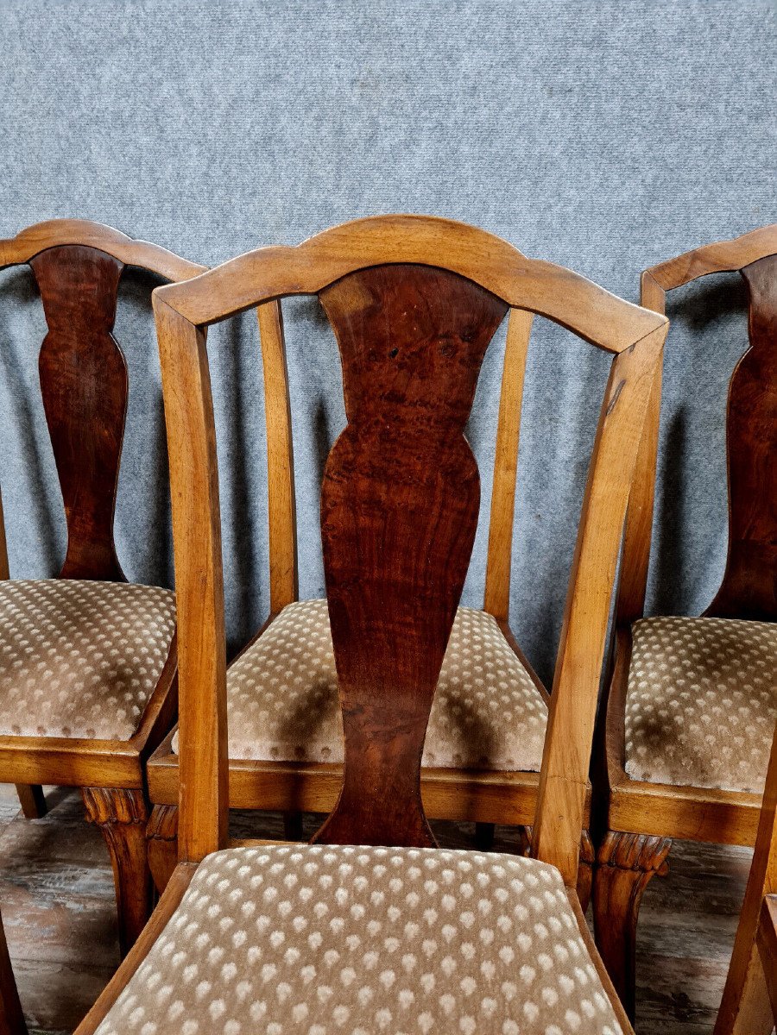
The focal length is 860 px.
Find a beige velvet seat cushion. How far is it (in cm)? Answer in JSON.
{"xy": [312, 718], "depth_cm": 94.9}
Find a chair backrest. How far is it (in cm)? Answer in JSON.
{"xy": [392, 500], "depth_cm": 73.5}
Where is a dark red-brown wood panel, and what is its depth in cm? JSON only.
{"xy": [395, 526], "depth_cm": 74.2}
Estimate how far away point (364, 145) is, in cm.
115.7
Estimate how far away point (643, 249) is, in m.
1.18
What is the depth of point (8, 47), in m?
1.19
